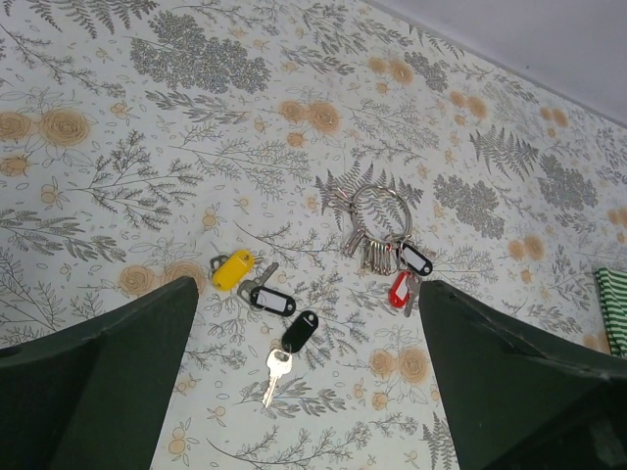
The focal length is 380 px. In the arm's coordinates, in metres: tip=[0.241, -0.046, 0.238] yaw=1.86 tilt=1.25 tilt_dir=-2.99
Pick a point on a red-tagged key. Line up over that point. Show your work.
Red-tagged key: at (402, 290)
Where the gripper would land: (212, 338)
Offset right in the picture ≈ 0.209 m
Offset up in the picture ≈ 0.062 m
Picture right, in the arm's axes = (cos(yaw), sin(yaw)) = (cos(1.86), sin(1.86)) = (-0.285, 0.958)
Picture up, in the arm's axes = (-sin(yaw), cos(yaw)) = (-0.958, -0.285)
Move = offset right × picture right + offset up × picture up = 0.209 × (-0.285, 0.958) + 0.062 × (-0.958, -0.285) = (-0.119, 0.183) m
Target = tip + move = (0.241, -0.046) + (-0.119, 0.183) = (0.122, 0.137) m
Length of the move = √((-0.119)² + 0.183²) = 0.218 m
Lined up before the move (within 0.02 m)? 0.218 ≥ 0.02, so no
